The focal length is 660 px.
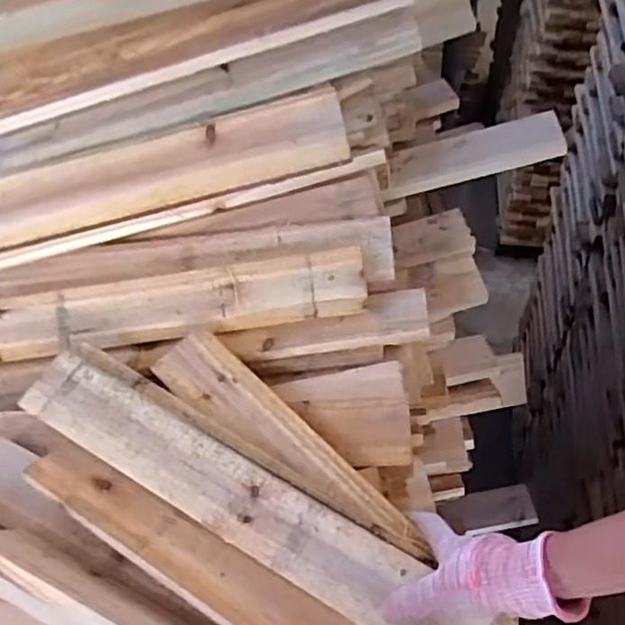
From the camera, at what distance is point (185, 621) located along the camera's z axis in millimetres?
564

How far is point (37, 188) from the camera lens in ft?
2.47

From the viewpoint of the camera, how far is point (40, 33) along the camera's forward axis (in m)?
0.77

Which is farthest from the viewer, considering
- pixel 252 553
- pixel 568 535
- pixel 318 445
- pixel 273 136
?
pixel 273 136

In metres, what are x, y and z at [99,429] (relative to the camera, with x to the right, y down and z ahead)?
(-0.204, 0.115, 0.648)

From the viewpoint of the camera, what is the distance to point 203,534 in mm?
594

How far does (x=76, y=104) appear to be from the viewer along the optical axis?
78.5cm

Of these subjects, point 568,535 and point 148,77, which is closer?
point 568,535

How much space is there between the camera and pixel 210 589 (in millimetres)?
553

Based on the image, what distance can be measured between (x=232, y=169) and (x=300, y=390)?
24.4 centimetres

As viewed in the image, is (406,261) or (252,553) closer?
(252,553)

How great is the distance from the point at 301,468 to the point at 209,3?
488mm

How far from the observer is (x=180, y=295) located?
75.1 cm

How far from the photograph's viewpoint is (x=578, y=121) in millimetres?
1621

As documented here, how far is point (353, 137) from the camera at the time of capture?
31.42 inches

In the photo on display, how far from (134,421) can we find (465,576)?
0.34m

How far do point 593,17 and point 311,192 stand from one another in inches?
65.63

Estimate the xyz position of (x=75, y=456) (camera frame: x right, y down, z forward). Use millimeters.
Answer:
(-231, 143, 658)

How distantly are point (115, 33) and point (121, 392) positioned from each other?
0.39 meters

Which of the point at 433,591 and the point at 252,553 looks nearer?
the point at 433,591

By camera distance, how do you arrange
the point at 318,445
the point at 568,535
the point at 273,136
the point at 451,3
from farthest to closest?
1. the point at 451,3
2. the point at 273,136
3. the point at 318,445
4. the point at 568,535

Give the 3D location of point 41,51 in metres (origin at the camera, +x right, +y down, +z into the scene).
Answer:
(-0.290, -0.277, 0.773)

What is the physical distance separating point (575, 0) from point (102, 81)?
5.479ft
